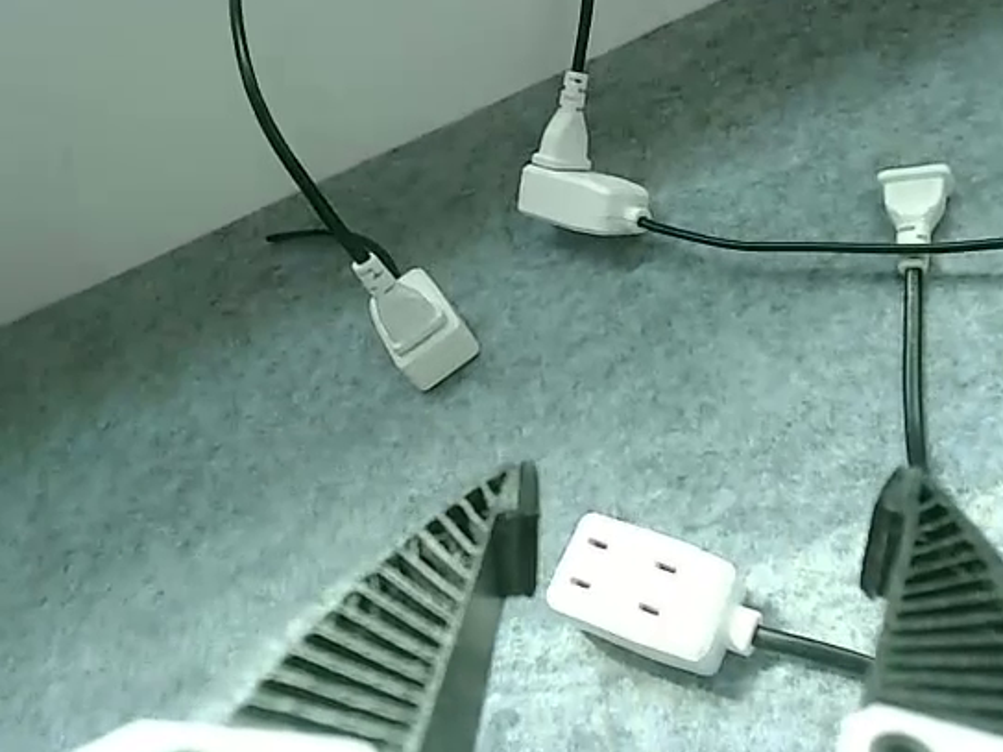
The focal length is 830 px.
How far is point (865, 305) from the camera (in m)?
0.270
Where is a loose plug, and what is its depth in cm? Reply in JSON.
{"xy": [915, 196], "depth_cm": 27.5}
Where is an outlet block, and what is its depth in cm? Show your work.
Position in the image: (645, 590)
Endpoints: (561, 557), (735, 627)
Span in pixels = sqrt((735 - 561)^2 + (627 - 557)^2) = 188 px
Actual span ≈ 5.0 cm
Depth = focal length * actual span / span in pixels = 830 * 5.0 / 188 = 22.1 cm
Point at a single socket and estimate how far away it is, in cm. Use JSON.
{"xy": [422, 327], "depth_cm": 31.2}
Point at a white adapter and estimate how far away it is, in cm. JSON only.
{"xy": [580, 196], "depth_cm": 31.6}
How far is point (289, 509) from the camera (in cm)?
31.8
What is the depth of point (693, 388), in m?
0.276
